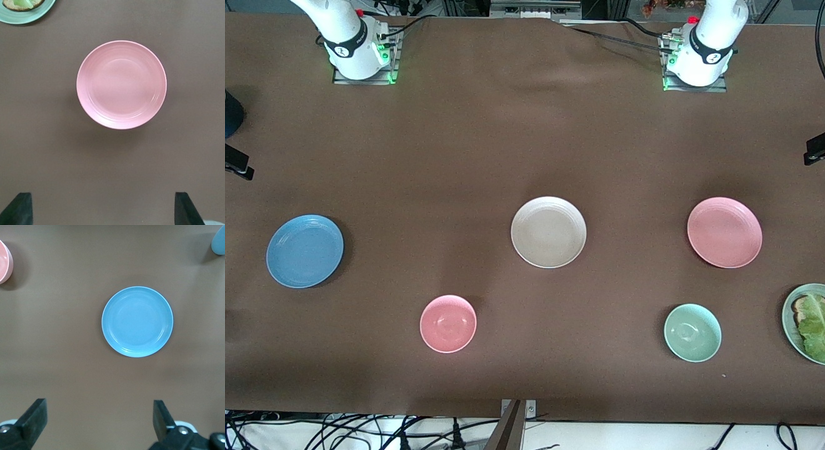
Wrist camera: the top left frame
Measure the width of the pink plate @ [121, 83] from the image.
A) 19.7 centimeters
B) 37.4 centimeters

A)

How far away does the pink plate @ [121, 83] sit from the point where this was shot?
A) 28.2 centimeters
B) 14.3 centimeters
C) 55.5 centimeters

C)

